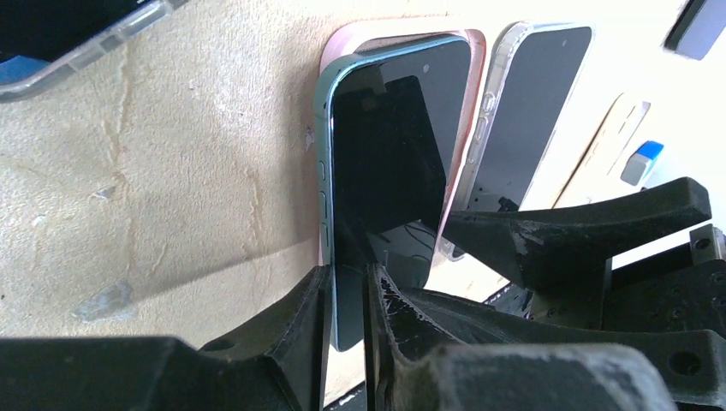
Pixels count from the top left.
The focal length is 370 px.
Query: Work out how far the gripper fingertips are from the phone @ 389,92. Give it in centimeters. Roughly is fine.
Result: 7 centimeters
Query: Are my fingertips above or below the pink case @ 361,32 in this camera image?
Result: below
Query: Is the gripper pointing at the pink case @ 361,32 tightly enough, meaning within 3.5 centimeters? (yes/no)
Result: no
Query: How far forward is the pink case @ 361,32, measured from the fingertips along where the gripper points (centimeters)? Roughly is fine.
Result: 4 centimeters
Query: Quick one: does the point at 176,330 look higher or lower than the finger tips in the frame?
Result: lower
